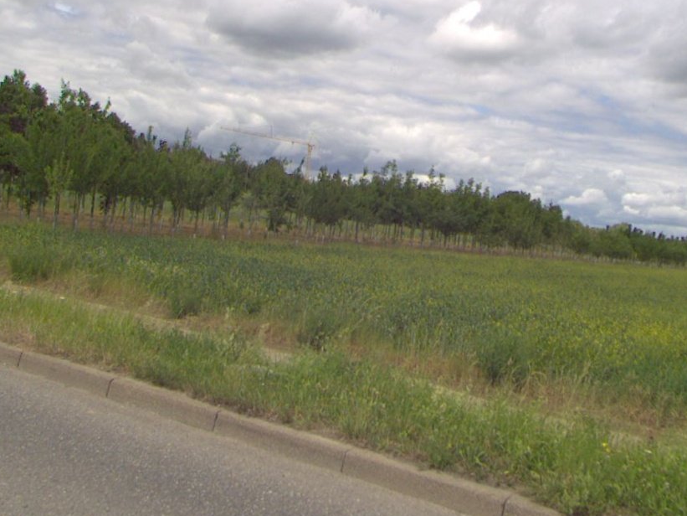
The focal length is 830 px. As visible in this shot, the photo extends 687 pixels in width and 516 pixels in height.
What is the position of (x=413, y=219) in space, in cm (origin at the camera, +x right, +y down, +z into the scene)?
(516, -277, 6031)

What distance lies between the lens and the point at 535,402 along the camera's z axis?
1202 cm

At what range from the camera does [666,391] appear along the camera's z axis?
39.4 ft

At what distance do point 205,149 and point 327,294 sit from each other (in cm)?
3023

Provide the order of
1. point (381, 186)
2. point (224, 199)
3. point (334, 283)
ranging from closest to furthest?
point (334, 283), point (224, 199), point (381, 186)

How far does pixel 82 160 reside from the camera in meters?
34.3

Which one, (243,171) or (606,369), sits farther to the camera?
(243,171)

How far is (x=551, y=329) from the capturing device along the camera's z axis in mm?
15844

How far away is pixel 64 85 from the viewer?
36331mm

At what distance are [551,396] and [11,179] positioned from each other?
3181 centimetres

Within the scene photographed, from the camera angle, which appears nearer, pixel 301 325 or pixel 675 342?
pixel 301 325

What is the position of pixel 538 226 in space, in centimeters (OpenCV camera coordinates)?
(1765, -281, 7436)

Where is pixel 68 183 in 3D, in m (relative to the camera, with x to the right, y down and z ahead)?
(-10.28, -2.72, 30.87)

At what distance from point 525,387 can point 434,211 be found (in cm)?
4994

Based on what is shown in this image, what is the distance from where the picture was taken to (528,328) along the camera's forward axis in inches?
548

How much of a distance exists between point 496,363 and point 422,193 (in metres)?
50.0

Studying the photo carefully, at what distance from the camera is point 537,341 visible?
1341 cm

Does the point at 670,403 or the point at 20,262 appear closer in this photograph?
the point at 670,403

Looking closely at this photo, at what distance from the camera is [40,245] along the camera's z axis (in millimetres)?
20257

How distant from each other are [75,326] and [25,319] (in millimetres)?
478

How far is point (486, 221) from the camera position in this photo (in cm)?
7090

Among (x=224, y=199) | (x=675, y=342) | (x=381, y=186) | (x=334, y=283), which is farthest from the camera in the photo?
(x=381, y=186)

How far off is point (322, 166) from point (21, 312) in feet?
144
